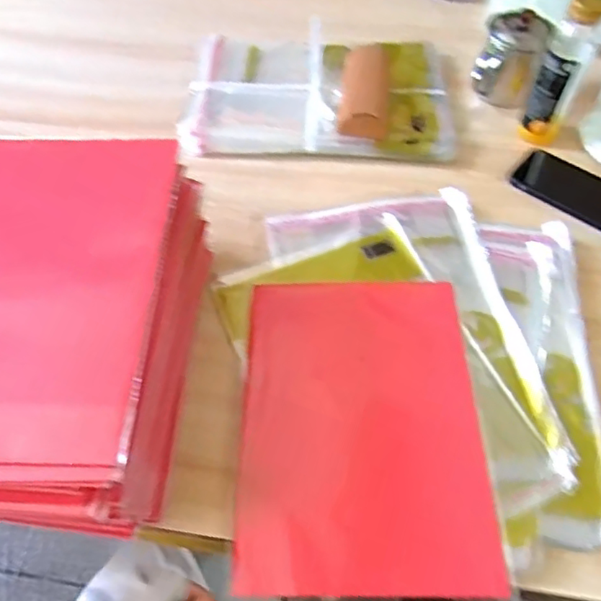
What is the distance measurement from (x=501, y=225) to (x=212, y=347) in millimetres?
367

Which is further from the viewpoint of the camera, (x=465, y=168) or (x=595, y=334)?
(x=465, y=168)

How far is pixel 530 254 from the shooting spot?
622 millimetres

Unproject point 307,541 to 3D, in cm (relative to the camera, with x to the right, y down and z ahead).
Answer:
(0.6, 20.5, 48.9)

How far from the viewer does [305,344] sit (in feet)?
1.859

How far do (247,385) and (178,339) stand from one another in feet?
0.267

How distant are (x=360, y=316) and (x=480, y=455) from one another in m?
0.171

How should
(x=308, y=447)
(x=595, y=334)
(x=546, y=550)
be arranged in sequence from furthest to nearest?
(x=595, y=334), (x=308, y=447), (x=546, y=550)

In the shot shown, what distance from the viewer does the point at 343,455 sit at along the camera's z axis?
53.1 centimetres

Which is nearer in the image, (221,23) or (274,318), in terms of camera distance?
(274,318)

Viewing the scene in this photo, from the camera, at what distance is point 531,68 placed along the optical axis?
743 mm

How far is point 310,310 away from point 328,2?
67.1 centimetres

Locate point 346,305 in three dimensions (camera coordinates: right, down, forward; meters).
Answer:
(0.047, 0.005, 0.584)

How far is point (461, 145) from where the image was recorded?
0.739m

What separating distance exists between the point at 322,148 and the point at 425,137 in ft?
0.432

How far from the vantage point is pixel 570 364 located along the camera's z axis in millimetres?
546

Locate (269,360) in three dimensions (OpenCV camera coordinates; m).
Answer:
(-0.030, 0.058, 0.559)

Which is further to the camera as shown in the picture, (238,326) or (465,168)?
(465,168)

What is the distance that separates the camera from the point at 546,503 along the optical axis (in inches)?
18.40

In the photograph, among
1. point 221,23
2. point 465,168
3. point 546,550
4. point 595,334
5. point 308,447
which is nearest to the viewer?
point 546,550

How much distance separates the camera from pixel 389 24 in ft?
3.167

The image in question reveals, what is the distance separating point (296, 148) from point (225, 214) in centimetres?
14.0

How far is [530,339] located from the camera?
1.847 ft
